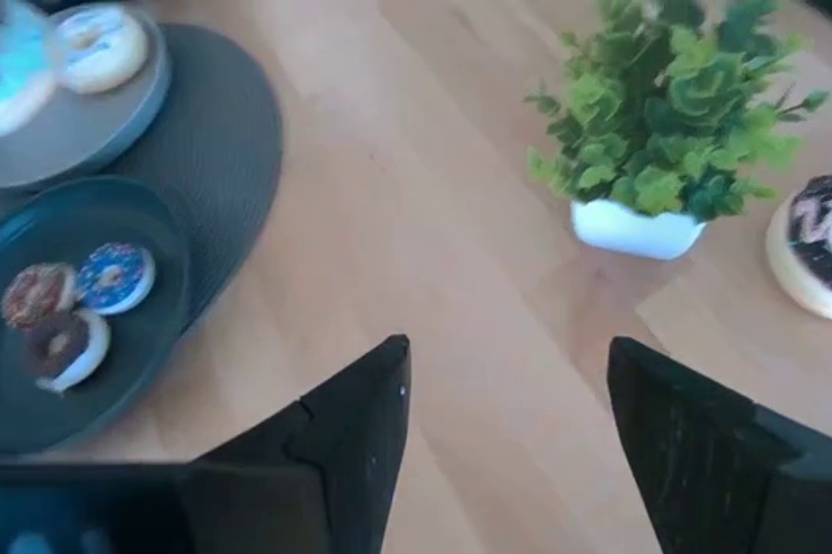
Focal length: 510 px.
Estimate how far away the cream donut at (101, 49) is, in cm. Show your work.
Physical size ≈ 6.3 cm
Opposite edges: (67, 53), (148, 43)
Apparent size = sqrt((148 - 67)^2 + (53 - 43)^2) = 82 px
Depth = focal length * physical size / apparent size = 510 * 6.3 / 82 = 39.2 cm
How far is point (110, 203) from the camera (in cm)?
36.0
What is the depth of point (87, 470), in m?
0.037
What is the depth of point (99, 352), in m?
0.317
